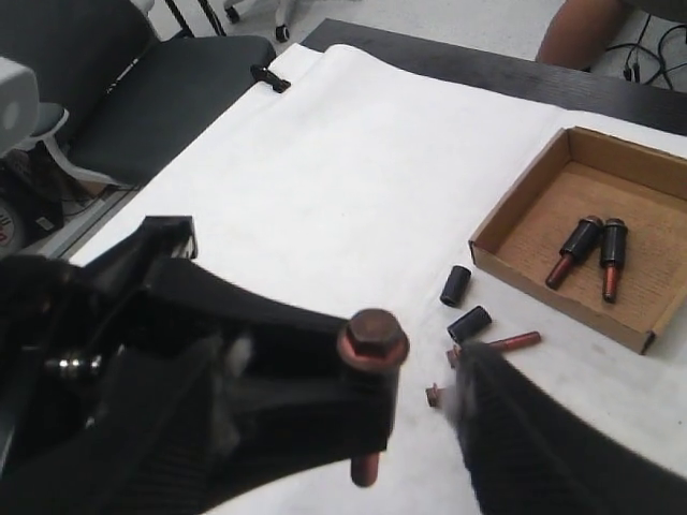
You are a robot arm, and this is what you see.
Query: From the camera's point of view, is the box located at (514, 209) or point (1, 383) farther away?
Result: the box located at (514, 209)
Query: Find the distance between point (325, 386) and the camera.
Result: 14.1 cm
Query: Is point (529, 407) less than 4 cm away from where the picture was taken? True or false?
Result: false
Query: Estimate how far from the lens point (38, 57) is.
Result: 126.4 cm
